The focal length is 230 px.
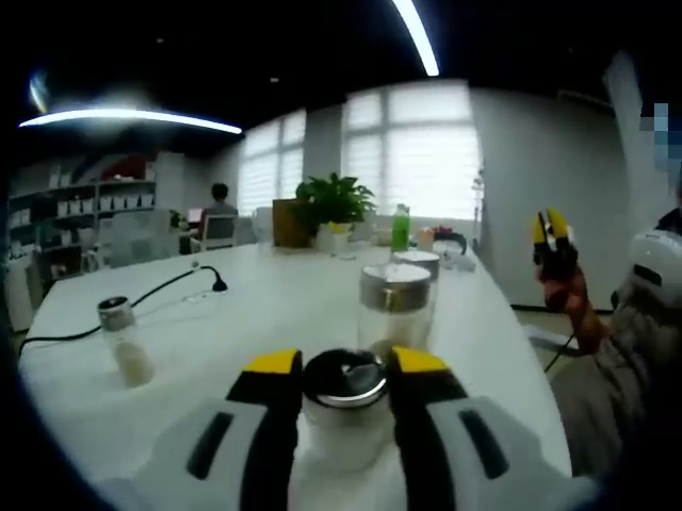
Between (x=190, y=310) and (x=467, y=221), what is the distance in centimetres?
244.1

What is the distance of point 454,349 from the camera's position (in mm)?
248

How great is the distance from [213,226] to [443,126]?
282.3 centimetres

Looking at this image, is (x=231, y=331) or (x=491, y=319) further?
(x=491, y=319)

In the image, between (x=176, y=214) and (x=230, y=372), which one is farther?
(x=176, y=214)

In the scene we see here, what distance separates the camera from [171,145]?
340.1cm

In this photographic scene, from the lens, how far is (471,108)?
6.089 feet

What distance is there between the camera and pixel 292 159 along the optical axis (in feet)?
10.536

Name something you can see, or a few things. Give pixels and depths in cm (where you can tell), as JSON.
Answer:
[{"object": "clear glass jar", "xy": [396, 308]}, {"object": "green bottle", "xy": [400, 227], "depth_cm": 79.8}, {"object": "white table", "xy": [266, 308], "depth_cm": 37.8}, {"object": "green-leaved potted plant", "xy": [335, 202], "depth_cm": 98.9}, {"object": "seasoning bottle", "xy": [343, 410], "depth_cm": 8.9}, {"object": "black cable", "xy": [157, 287]}]

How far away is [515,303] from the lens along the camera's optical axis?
1.897m

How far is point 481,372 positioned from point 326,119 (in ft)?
11.083

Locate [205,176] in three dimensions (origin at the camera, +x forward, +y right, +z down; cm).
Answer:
(443.0, -346.9, -187.9)

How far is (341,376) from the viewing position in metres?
0.100

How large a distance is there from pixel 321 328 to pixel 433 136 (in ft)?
8.410

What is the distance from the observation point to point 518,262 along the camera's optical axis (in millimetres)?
1848

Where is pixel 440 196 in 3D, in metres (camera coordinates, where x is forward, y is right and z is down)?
(2.247, 1.031, -0.621)

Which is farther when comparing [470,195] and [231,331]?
[470,195]

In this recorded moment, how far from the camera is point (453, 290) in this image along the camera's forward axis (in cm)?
48.7
